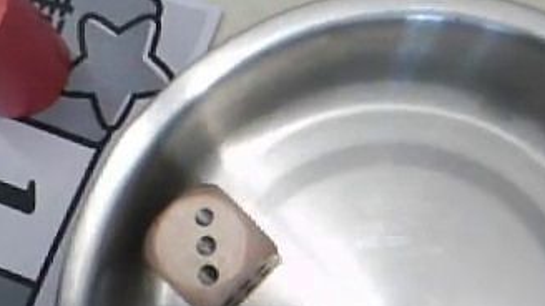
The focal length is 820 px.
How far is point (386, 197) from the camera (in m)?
0.251
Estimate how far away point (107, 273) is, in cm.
21.5
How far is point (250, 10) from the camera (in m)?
0.264
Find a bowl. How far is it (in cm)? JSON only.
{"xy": [469, 178], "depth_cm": 25.1}
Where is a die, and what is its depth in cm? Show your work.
Position in the image: (206, 246)
Edge pixels: (172, 286), (245, 214)
Size in the image = sqrt((245 - 172)^2 + (286 - 214)^2) = 103 px
Physical size: about 2.8 cm
Distance = focal length * physical size / size in the image = 820 * 2.8 / 103 = 22.3 cm
